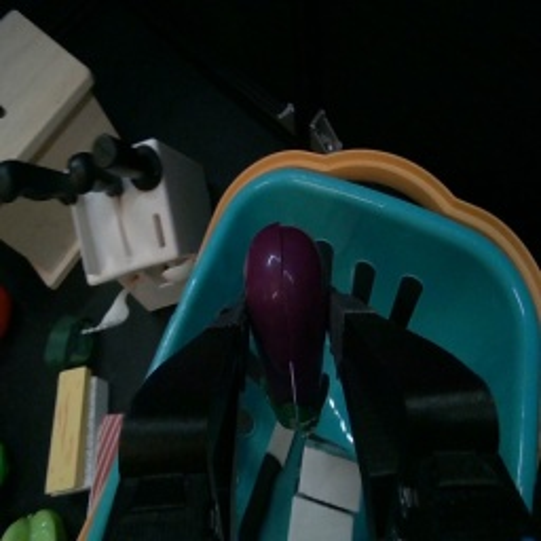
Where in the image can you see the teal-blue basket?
[444, 265]

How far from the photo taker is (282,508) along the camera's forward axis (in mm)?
248

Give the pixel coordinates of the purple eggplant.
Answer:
[288, 292]
